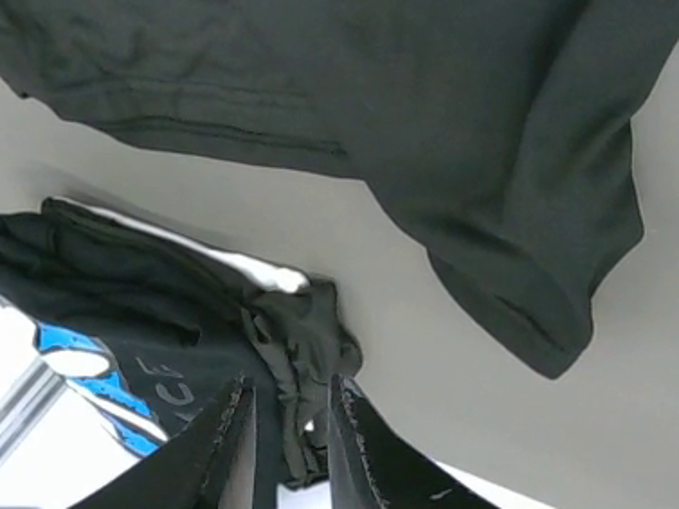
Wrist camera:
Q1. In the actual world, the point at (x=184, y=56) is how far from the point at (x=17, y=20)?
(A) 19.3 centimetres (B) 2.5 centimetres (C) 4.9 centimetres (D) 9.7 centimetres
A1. D

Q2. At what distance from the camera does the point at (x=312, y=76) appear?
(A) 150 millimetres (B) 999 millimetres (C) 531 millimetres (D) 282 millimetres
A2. D

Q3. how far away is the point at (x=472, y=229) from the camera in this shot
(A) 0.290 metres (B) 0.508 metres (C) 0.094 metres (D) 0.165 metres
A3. A

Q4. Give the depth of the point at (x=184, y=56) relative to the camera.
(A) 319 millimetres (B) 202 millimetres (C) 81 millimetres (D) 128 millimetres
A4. A

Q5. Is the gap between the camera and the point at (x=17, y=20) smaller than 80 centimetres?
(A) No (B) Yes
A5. B

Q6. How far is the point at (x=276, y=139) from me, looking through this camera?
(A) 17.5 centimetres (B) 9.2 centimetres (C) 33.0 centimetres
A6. C

